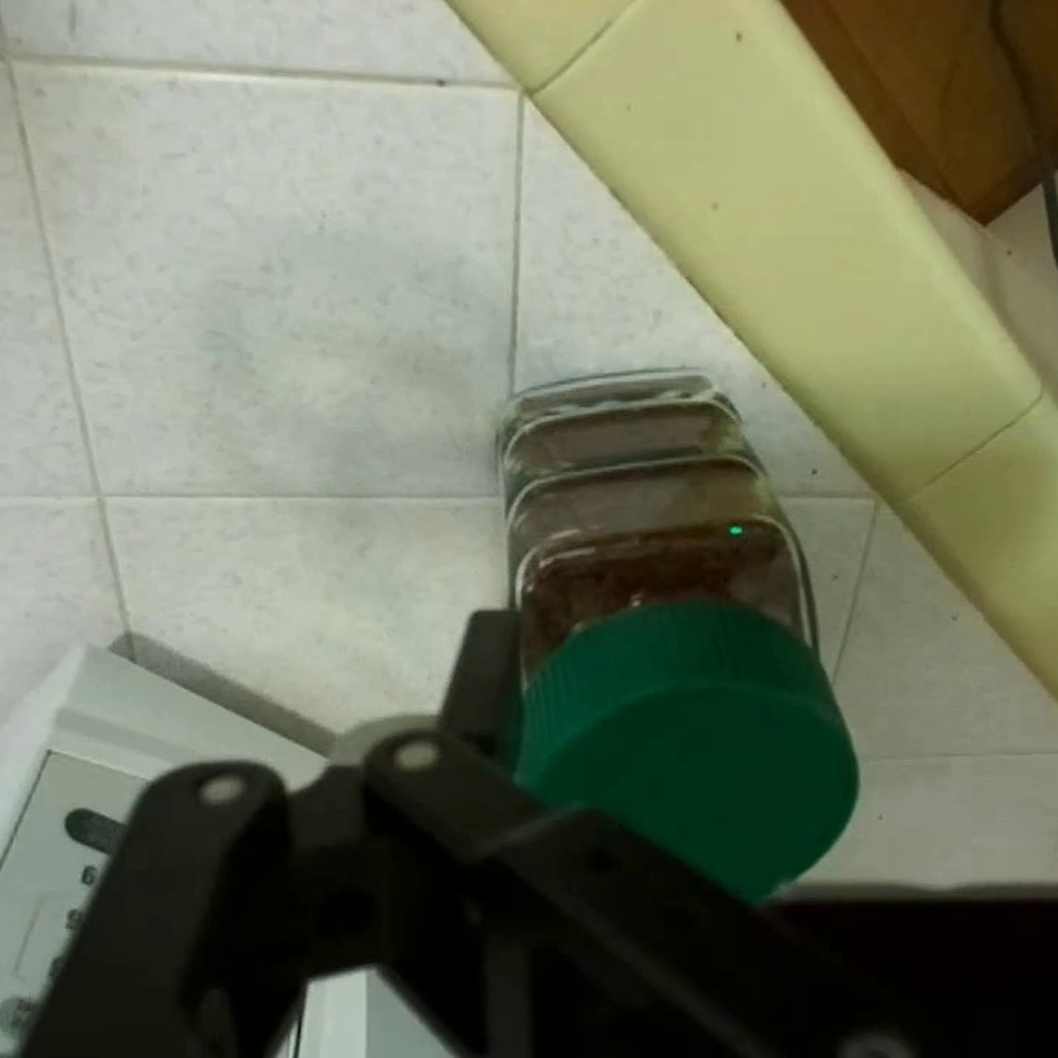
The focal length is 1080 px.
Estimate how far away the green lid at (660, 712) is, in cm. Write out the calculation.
Real size ≈ 6.5 cm
Endpoints: (549, 660), (855, 804)
Apparent size = √((855 − 549)² + (804 − 660)²) = 338 px
Depth = focal length × real size ÷ apparent size = 1080 × 6.5 ÷ 338 = 20.8 cm
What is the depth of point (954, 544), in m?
0.319
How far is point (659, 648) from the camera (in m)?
0.197
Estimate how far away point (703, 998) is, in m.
0.074
